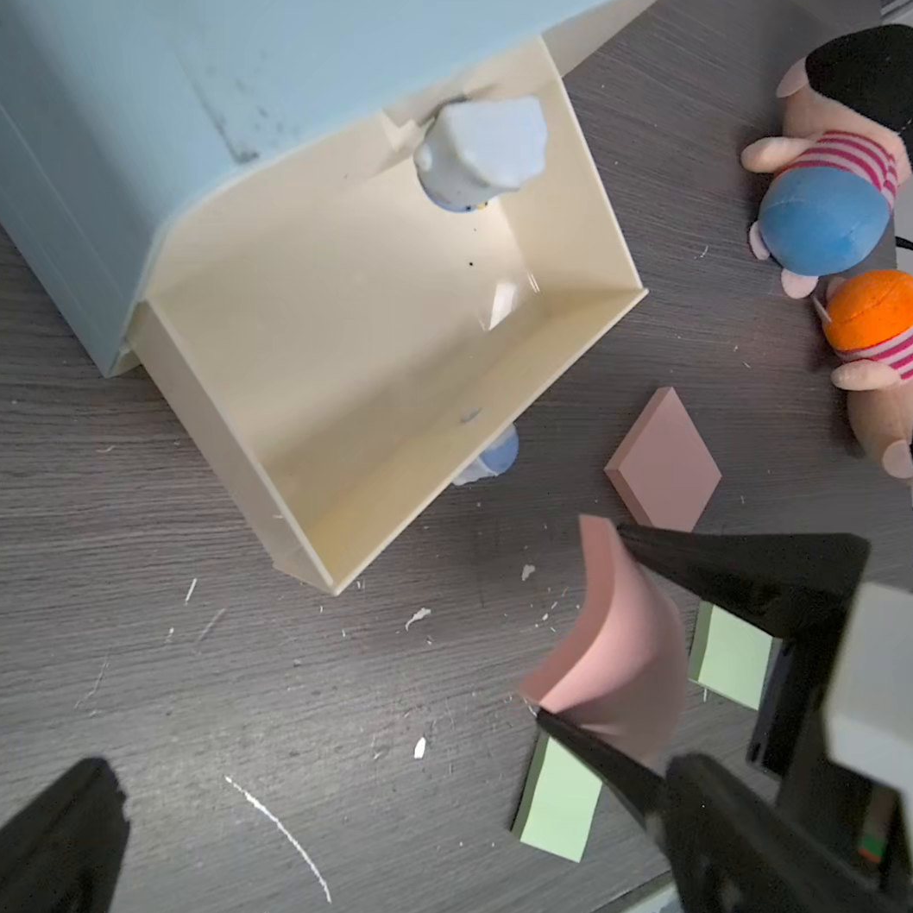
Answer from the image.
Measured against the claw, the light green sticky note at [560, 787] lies right.
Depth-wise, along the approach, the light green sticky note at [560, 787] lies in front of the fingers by 15 cm.
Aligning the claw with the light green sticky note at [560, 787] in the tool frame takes 10 cm right and 21 cm down.
